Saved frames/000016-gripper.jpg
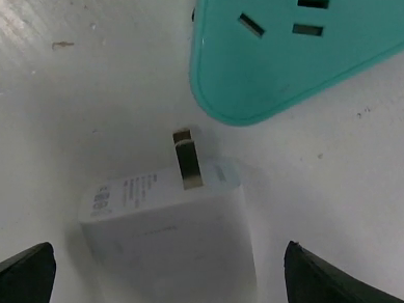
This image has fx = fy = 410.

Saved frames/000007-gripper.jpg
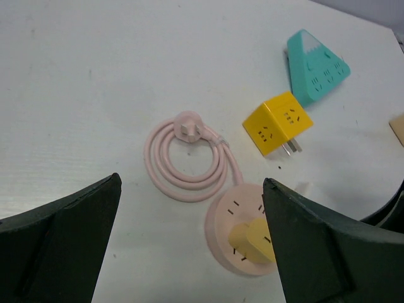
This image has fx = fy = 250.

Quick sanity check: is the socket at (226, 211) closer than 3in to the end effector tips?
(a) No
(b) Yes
(a) No
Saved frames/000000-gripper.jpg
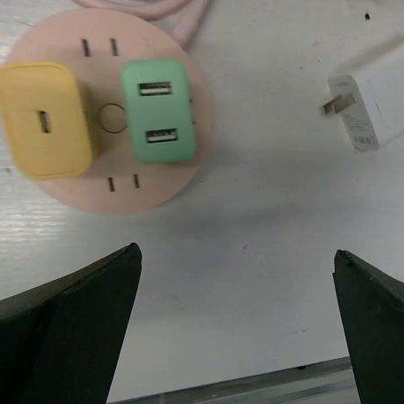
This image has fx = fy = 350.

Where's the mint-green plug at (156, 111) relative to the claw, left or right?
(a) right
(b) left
(b) left
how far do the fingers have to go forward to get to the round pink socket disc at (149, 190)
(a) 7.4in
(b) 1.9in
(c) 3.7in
(b) 1.9in
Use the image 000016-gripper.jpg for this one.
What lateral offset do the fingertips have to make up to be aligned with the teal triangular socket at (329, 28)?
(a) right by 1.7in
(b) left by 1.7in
(a) right by 1.7in
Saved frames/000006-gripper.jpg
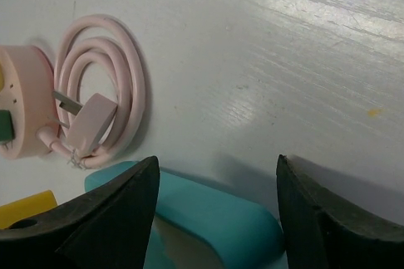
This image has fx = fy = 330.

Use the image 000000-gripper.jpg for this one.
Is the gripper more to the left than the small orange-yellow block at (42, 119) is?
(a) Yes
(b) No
(b) No
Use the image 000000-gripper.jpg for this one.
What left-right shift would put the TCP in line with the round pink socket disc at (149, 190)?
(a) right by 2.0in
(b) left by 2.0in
(b) left by 2.0in
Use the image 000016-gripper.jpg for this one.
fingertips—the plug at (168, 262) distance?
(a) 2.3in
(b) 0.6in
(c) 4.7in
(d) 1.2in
(b) 0.6in
